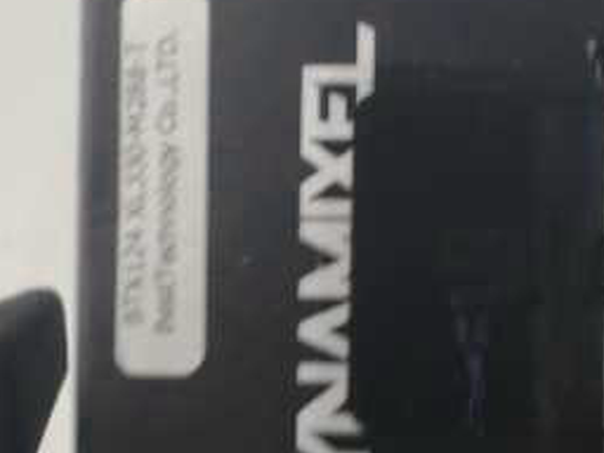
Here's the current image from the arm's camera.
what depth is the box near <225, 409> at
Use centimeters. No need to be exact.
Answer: About 13 cm from the camera.
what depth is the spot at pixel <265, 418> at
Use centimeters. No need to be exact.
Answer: About 13 cm from the camera.
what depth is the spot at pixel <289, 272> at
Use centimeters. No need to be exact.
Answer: About 13 cm from the camera.
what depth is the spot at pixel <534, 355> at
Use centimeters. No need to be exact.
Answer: About 14 cm from the camera.
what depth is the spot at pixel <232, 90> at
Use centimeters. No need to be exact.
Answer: About 13 cm from the camera.
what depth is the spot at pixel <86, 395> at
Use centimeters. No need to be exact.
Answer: About 14 cm from the camera.
